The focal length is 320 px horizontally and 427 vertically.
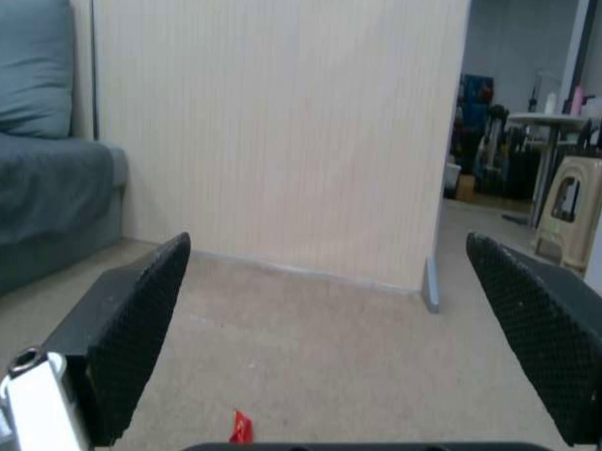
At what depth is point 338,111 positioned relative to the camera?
112.9 cm

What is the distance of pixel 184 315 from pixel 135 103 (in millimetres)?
726

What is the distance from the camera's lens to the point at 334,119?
1138 millimetres

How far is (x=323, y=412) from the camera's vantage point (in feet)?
1.990

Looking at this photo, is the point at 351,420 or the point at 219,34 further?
the point at 219,34

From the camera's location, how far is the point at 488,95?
18.873 feet

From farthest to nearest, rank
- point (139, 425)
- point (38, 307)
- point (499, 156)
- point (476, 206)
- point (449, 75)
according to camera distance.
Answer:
1. point (499, 156)
2. point (476, 206)
3. point (449, 75)
4. point (38, 307)
5. point (139, 425)

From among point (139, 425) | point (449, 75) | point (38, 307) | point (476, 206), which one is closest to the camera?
point (139, 425)

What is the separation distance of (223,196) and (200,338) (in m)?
0.563

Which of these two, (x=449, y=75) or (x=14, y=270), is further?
(x=449, y=75)

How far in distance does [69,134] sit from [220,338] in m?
0.989

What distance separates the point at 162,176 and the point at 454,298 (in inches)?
47.34

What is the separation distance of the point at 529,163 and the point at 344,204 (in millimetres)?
4871

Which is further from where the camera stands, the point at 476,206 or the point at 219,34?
the point at 476,206

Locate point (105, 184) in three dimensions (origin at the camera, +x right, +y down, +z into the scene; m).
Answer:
(-0.708, -0.110, 1.135)

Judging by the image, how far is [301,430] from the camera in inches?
22.14

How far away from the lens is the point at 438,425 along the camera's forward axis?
2.007 feet

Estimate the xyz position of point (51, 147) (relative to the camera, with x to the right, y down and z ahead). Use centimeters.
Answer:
(-75.5, -17.7, 94.3)

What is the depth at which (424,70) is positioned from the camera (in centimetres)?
106.1

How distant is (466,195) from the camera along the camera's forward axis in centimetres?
377.5

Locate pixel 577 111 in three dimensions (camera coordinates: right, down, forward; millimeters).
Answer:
(2321, -717, 2640)

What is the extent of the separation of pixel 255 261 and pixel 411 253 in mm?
612

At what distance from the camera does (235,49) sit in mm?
1132
